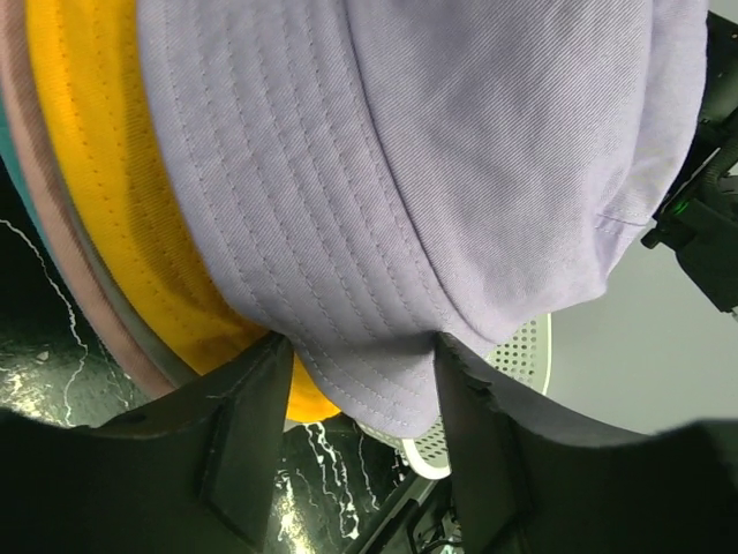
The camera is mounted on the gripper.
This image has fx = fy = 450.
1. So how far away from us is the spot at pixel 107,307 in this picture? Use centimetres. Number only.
13.7
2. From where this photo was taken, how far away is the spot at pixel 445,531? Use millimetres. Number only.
544
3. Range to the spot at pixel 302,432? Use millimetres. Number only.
393
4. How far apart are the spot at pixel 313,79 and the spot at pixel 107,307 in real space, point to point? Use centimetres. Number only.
9.2
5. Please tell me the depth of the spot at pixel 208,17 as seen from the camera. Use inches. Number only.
4.6
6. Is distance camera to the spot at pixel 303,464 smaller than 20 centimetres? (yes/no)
no
